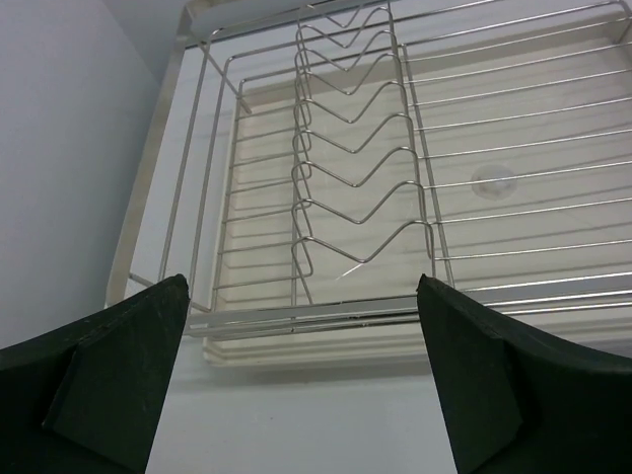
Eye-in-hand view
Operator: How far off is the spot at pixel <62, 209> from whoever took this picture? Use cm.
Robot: The depth is 46cm.
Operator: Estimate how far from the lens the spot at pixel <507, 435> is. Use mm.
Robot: About 78mm.
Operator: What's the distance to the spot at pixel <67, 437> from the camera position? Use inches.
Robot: Roughly 3in.
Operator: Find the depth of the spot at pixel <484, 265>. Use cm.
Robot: 29cm or so.
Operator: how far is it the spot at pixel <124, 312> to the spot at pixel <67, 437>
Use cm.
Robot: Roughly 3cm in a straight line.
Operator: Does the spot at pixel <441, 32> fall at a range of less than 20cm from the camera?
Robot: no
